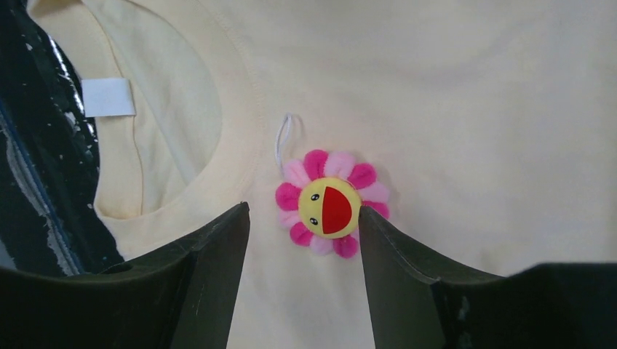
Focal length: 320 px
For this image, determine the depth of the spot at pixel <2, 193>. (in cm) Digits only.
24.0
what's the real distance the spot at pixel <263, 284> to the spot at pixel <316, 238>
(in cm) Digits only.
5.9
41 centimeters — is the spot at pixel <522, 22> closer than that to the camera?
Yes.
